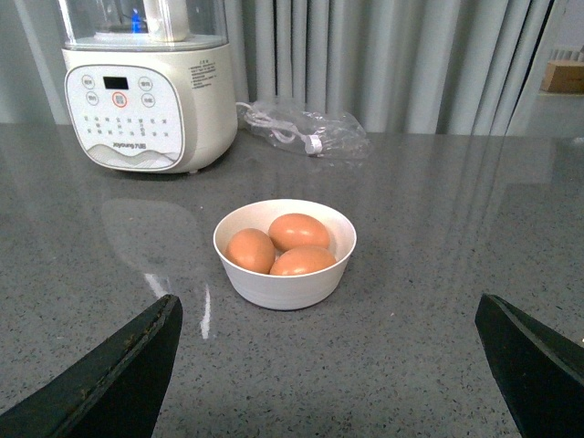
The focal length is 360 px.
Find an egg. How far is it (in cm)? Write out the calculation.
Position in the image: (250, 250)
Edges: (231, 239), (274, 260)
Apparent size = sqrt((274 - 231)**2 + (260 - 239)**2) = 48 px
Real size ~ 4.1 cm
Distance = focal length * real size / apparent size = 360 * 4.1 / 48 = 30.7 cm
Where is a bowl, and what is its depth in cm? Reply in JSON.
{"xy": [276, 292], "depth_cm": 26.9}
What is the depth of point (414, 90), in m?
0.68
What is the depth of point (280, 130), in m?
0.66
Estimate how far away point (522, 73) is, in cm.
63.7
